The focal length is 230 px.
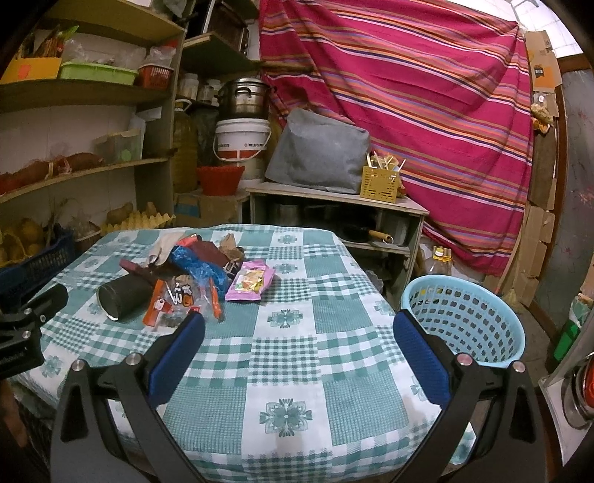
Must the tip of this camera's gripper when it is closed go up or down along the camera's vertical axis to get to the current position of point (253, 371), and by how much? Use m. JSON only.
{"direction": "down", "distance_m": 0.101}

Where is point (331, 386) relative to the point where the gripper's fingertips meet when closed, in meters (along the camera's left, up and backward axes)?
(-0.034, -0.114, -0.076)

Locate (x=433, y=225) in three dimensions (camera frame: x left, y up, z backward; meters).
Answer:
(-0.817, 0.112, -1.204)

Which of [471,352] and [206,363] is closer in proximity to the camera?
[206,363]

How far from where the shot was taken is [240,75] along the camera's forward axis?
112.1cm

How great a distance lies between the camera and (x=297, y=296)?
36.3cm

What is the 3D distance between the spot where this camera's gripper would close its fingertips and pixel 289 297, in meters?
0.24

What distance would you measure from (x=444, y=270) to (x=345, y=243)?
621 mm

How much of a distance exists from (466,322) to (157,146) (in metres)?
1.24

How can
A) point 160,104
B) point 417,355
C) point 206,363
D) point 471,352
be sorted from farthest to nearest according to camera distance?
point 160,104 > point 471,352 > point 206,363 > point 417,355

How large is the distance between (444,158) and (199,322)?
4.475ft

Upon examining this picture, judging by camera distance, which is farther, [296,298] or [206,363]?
[296,298]

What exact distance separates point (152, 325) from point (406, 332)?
29.9cm

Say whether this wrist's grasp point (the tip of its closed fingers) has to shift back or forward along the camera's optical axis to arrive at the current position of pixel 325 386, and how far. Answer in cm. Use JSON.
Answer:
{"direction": "forward", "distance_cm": 7.7}

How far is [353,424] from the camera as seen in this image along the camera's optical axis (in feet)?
0.52

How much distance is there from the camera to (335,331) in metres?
0.29

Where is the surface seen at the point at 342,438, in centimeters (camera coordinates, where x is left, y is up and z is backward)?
(-4.0, -17.4, -14.6)

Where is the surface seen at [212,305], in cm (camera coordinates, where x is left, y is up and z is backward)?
(12.1, -8.7, -29.9)

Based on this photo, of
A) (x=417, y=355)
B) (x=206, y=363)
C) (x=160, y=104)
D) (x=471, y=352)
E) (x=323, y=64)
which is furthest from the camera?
(x=323, y=64)

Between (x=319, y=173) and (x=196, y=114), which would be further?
(x=196, y=114)

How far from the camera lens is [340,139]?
35.19 inches

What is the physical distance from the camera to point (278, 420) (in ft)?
0.54

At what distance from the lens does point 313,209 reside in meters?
1.15

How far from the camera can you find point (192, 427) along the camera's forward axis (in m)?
0.14

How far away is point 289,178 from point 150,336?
983mm

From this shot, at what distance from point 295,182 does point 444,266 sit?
2.988ft

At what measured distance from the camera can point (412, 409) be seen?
165 mm
